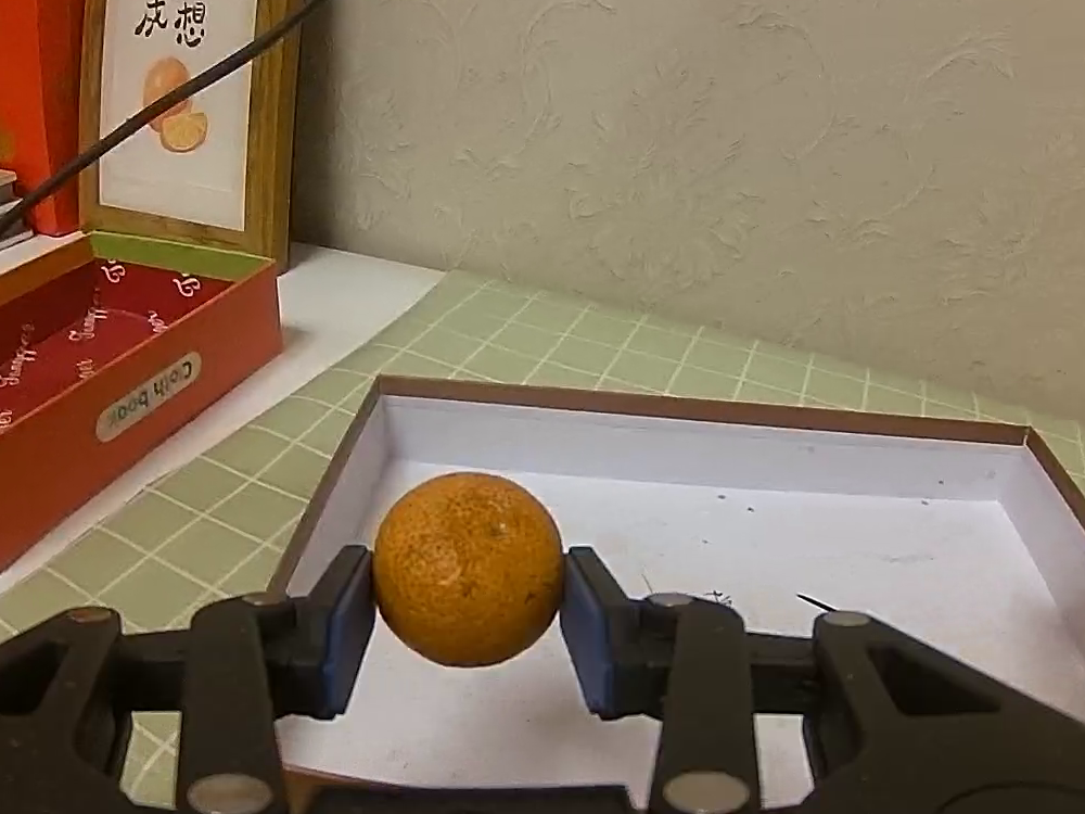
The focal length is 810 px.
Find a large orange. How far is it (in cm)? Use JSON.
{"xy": [469, 555], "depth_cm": 13.8}
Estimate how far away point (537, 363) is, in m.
0.474
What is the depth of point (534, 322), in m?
0.521
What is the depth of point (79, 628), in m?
0.090
